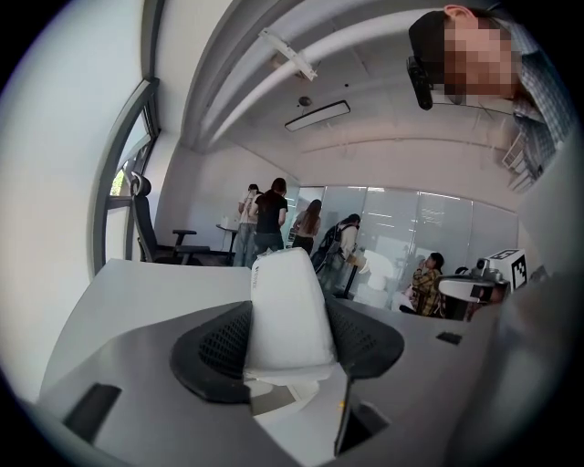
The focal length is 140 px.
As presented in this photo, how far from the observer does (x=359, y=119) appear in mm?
2185

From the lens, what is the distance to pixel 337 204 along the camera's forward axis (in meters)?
3.32

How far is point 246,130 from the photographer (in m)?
2.75

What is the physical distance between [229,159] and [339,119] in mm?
2540

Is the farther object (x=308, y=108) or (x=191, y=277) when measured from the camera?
(x=308, y=108)

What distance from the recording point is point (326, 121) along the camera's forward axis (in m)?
2.53

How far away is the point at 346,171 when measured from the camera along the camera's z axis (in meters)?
3.16

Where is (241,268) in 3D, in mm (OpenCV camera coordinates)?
(-256, 180, 676)

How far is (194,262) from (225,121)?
5.261ft

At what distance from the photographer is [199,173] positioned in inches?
91.06

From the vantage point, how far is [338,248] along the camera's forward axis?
2199mm

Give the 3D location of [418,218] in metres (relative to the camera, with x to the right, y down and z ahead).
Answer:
(2.410, -0.290, 2.055)

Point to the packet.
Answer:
[287,306]

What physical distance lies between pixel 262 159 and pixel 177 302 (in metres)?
3.62

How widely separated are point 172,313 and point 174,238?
2.80m

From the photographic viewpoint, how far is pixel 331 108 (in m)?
1.52
